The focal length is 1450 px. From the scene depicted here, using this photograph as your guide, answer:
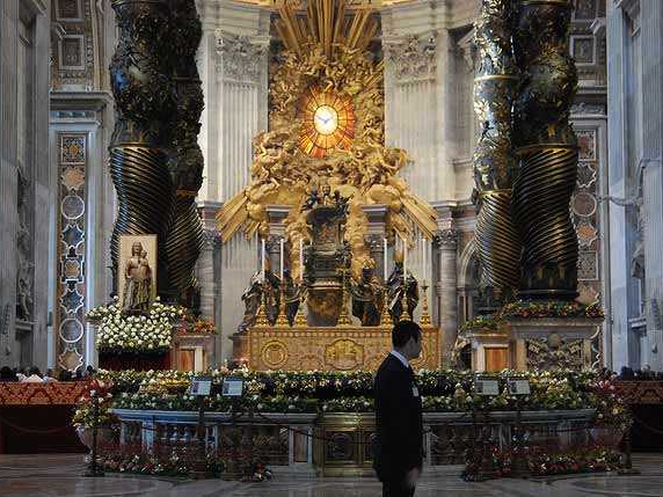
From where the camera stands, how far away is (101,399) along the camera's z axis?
598 inches

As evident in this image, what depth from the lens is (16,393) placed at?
1937 cm

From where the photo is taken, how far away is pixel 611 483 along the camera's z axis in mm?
12721

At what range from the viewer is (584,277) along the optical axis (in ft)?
111

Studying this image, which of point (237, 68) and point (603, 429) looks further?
point (237, 68)

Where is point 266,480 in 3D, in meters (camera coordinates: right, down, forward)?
(-0.59, 2.10, 13.15)

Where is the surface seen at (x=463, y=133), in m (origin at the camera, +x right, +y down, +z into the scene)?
(3.67, -3.20, 40.39)

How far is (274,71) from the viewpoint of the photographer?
42.0 metres

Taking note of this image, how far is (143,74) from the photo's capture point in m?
15.9

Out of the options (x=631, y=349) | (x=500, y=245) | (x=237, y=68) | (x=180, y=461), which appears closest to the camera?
(x=180, y=461)

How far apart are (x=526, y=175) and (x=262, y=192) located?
24827 mm

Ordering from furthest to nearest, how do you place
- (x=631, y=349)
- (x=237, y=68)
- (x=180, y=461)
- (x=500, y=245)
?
(x=237, y=68)
(x=631, y=349)
(x=500, y=245)
(x=180, y=461)

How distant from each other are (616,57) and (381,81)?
41.8 feet

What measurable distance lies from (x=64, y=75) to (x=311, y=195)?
22.1ft

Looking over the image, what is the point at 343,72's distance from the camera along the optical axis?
42189 millimetres

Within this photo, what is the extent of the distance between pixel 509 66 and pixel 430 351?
27.1ft

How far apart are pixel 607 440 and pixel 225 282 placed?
25.1 m

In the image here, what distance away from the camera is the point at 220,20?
4046 centimetres

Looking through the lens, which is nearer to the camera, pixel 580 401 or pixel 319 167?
pixel 580 401

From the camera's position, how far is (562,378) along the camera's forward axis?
14892 mm

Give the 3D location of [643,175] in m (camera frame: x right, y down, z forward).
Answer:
(5.77, -1.35, 26.79)

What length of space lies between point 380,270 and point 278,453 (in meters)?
25.7

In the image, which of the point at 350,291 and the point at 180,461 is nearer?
the point at 180,461
